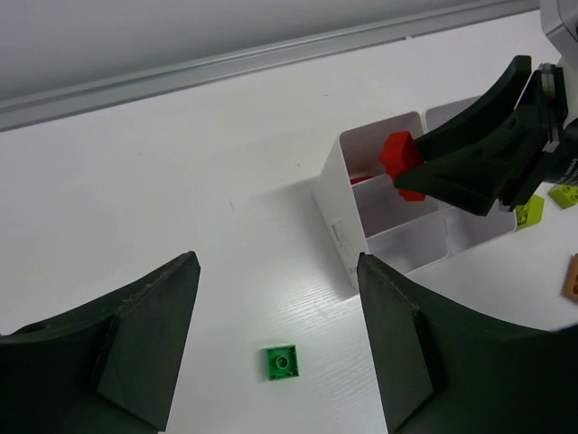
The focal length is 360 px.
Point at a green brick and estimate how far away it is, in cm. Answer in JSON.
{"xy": [282, 357], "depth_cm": 37.7}
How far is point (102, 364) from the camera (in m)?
0.08
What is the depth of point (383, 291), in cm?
10.9
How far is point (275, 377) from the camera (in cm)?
36.8
